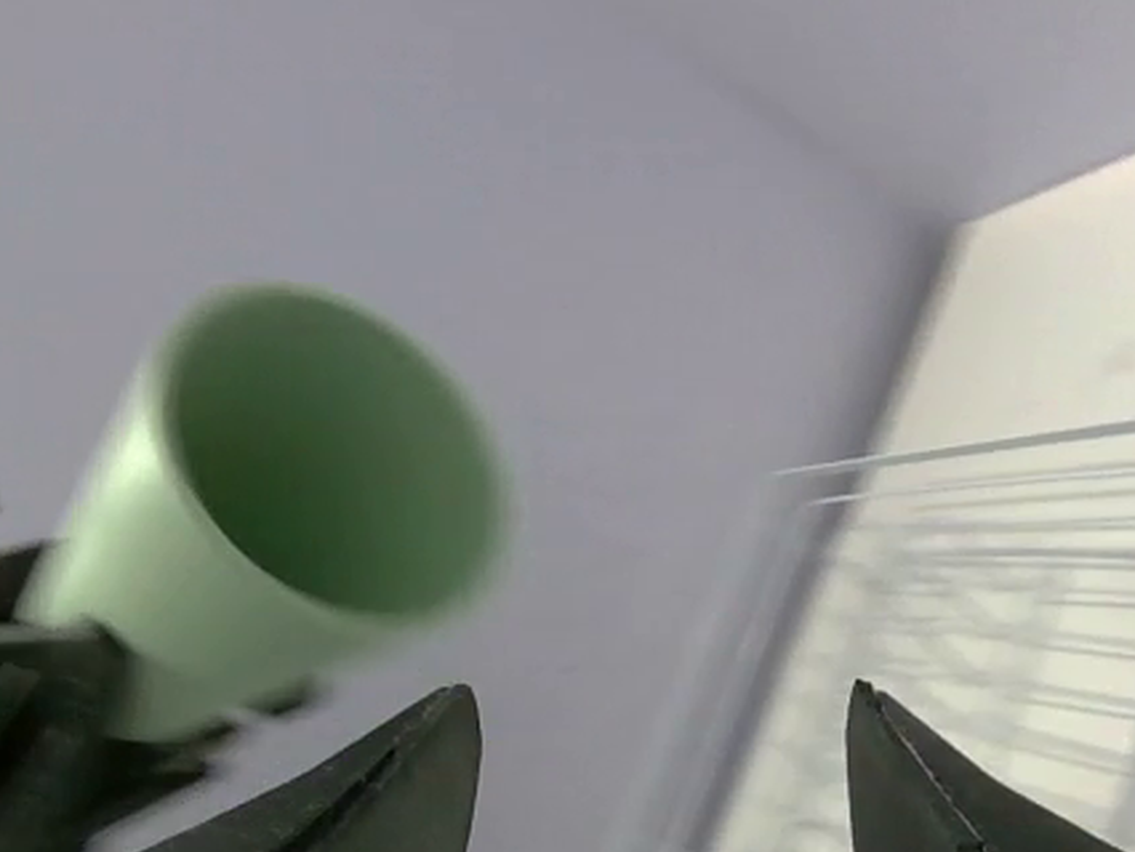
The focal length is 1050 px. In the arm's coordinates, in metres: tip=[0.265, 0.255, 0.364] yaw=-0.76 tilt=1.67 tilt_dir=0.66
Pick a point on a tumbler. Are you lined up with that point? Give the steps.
Tumbler: at (305, 499)
Spot straight below the gripper: right of the picture
Gap right in the picture ≈ -0.108 m
Gap up in the picture ≈ 0.137 m
Picture right, in the arm's axes = (cos(yaw), sin(yaw)) = (cos(-0.76), sin(-0.76)) = (0.725, -0.689)
Picture up, in the arm's axes = (-sin(yaw), cos(yaw)) = (0.689, 0.725)
Move = gap right * picture right + gap up * picture up = -0.108 * (0.725, -0.689) + 0.137 * (0.689, 0.725) = (0.016, 0.174) m
New position = tip + move = (0.265, 0.255) + (0.016, 0.174) = (0.281, 0.429) m
Length of the move = sqrt(0.016^2 + 0.174^2) = 0.175 m
Lined up (within 0.02 m)? 0.175 >= 0.02, so no
